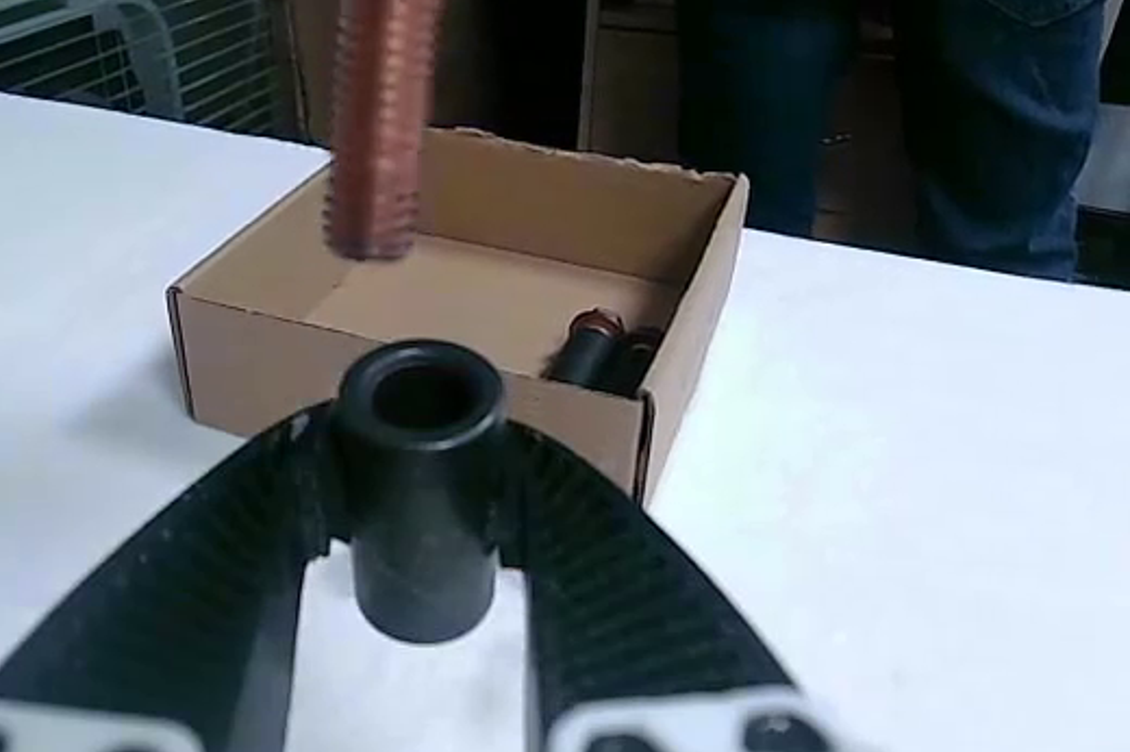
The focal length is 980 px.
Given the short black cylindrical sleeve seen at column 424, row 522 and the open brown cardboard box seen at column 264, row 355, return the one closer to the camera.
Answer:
Looking at the short black cylindrical sleeve seen at column 424, row 522 and the open brown cardboard box seen at column 264, row 355, the camera sits closer to the short black cylindrical sleeve.
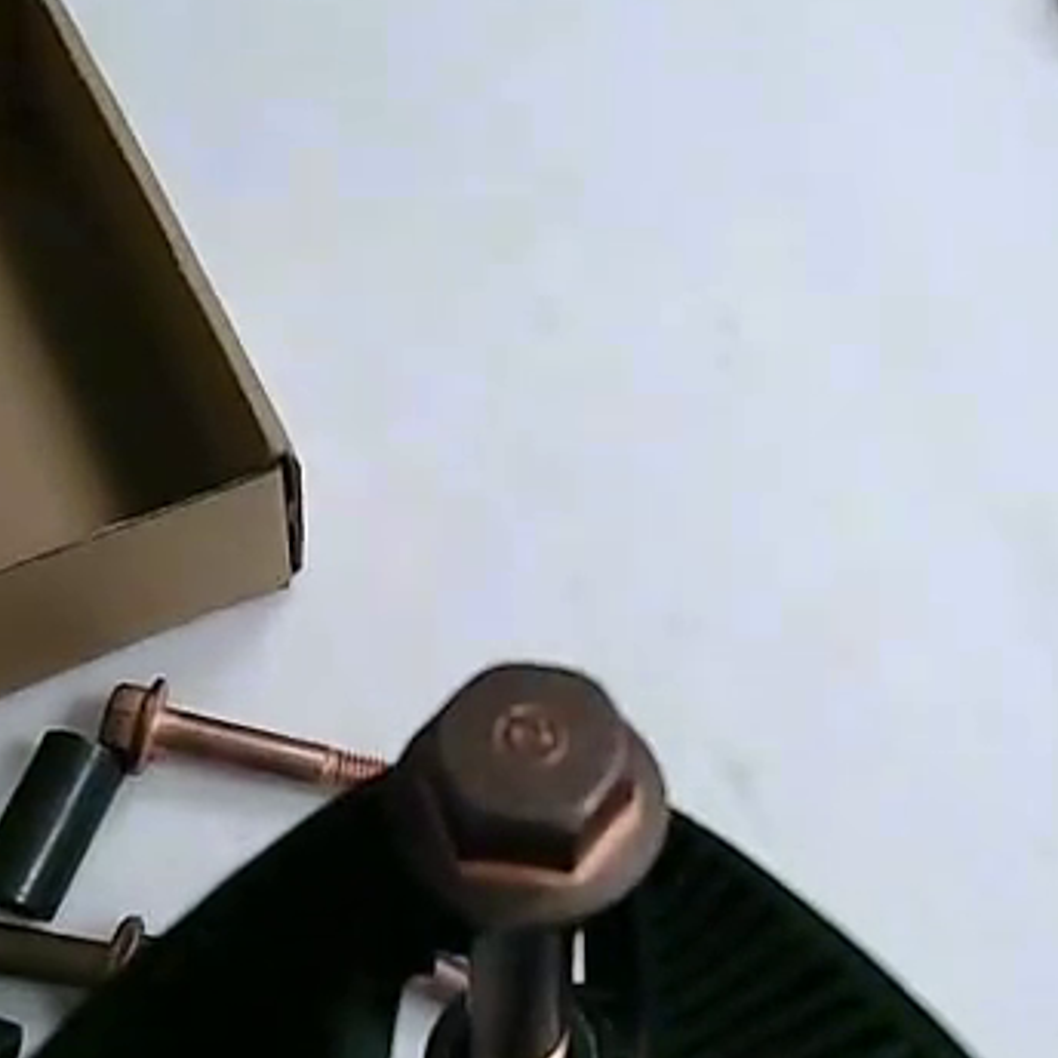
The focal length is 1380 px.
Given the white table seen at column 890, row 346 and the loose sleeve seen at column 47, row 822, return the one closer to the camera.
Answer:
Looking at the white table seen at column 890, row 346 and the loose sleeve seen at column 47, row 822, the camera sits closer to the loose sleeve.
